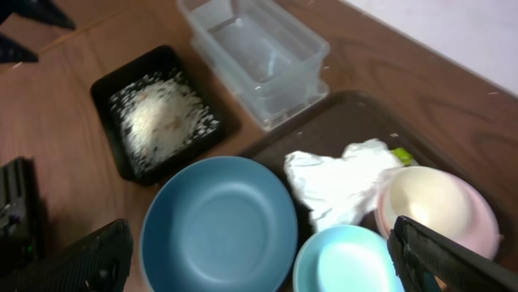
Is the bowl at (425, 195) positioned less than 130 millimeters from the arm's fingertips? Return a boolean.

false

